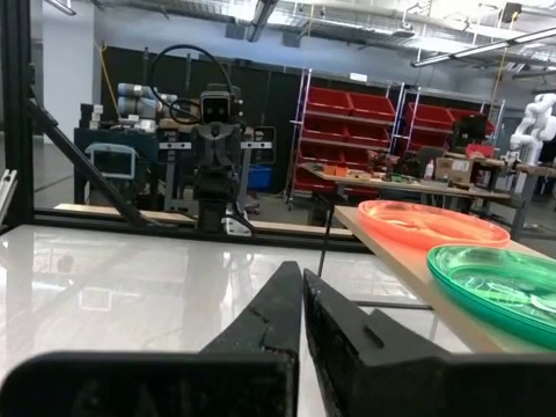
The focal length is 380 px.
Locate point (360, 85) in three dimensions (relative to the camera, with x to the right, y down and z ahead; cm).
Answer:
(91.3, -137.5, 422.9)

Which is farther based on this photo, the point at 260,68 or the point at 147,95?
the point at 260,68

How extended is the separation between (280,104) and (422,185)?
1.958 metres

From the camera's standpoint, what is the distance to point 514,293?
276 mm

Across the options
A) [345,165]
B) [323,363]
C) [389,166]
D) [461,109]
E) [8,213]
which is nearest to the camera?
[323,363]

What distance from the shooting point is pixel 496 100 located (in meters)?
5.044

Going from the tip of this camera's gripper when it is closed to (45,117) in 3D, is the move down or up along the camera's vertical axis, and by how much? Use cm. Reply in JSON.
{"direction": "up", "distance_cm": 17.8}

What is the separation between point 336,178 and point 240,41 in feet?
9.945

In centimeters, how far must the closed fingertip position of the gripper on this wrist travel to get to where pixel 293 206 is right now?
407.2

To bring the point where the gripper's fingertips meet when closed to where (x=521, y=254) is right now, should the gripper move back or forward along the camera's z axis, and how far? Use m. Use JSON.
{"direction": "forward", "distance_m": 0.215}

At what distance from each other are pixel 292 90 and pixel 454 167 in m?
1.935

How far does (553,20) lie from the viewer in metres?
4.202

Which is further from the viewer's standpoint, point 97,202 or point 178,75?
point 178,75

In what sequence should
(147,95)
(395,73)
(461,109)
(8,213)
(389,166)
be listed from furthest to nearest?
(395,73)
(461,109)
(389,166)
(147,95)
(8,213)

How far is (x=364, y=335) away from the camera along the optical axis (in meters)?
0.065

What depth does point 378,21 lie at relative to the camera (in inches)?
185.39

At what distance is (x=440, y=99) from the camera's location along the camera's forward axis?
4.459 m

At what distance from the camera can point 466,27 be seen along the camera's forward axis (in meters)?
4.486

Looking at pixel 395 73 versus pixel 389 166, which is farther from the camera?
pixel 395 73

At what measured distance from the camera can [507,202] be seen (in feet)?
10.549

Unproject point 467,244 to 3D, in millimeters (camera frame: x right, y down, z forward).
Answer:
(169, 33, 344)

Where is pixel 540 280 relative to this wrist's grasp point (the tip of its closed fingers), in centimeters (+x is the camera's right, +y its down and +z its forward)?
(20.1, 3.8, 19.4)

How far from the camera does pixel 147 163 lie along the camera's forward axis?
8.521 ft

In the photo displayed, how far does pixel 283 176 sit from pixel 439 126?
1.838 meters

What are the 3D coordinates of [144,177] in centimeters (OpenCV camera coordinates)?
(-99.5, -22.8, 272.5)

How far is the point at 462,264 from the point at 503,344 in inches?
4.05

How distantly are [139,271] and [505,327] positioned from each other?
47.7cm
